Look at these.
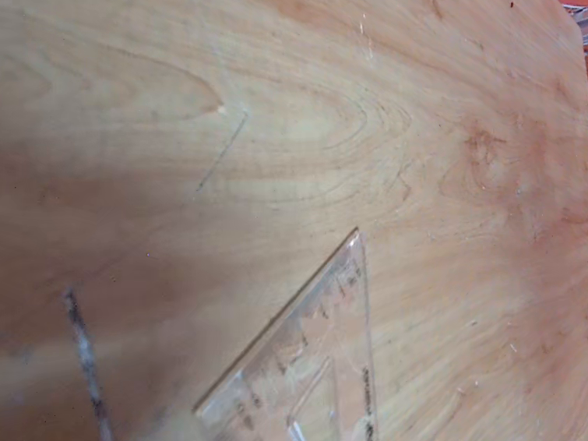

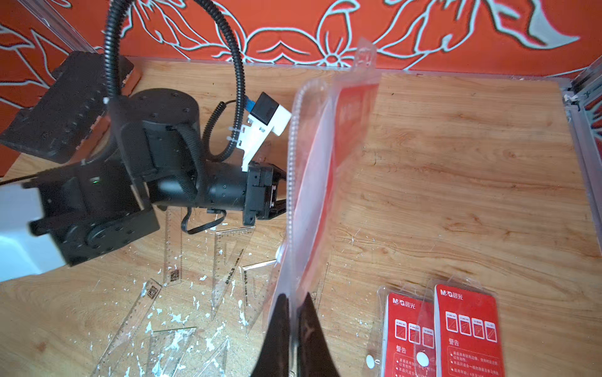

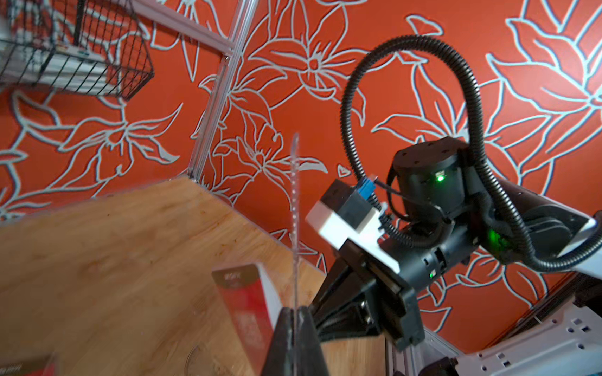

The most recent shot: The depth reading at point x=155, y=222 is 21.2 in.
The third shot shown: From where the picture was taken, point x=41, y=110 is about 14.8 in away.
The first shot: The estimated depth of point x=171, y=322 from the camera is 4.5 in.
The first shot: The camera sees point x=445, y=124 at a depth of 8.8 in.
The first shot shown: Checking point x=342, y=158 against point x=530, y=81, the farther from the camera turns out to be point x=530, y=81.
